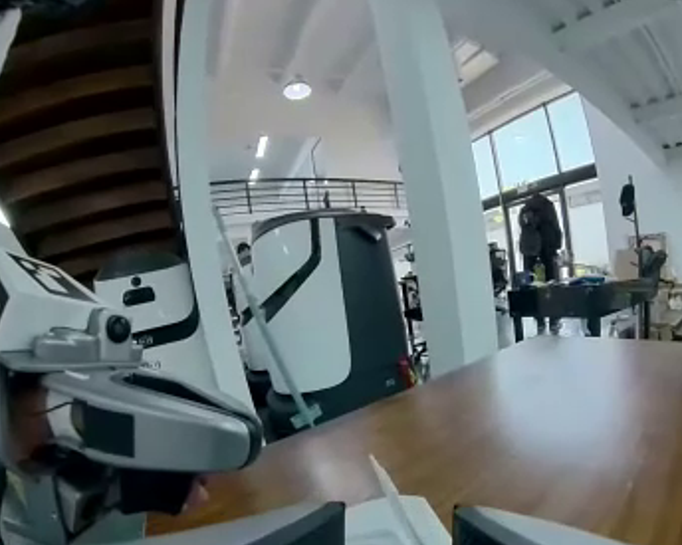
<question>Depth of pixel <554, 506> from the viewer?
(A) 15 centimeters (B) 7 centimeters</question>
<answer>A</answer>
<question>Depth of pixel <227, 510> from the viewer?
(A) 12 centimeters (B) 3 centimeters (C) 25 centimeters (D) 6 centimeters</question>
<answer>C</answer>
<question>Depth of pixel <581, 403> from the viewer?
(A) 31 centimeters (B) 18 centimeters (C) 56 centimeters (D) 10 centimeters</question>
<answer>A</answer>
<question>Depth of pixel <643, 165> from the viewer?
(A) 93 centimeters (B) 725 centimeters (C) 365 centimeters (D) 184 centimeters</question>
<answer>C</answer>
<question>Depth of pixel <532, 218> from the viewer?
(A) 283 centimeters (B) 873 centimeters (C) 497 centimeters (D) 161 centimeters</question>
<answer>A</answer>
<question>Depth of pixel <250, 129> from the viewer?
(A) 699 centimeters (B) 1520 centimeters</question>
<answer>A</answer>
